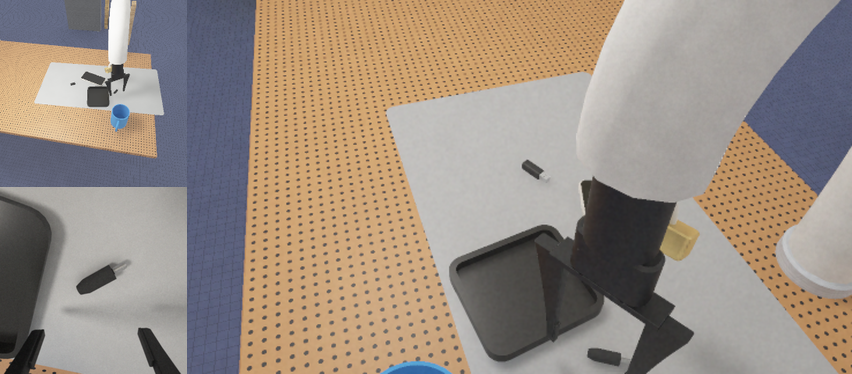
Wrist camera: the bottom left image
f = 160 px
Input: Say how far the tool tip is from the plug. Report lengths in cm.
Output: Looks like 4 centimeters.
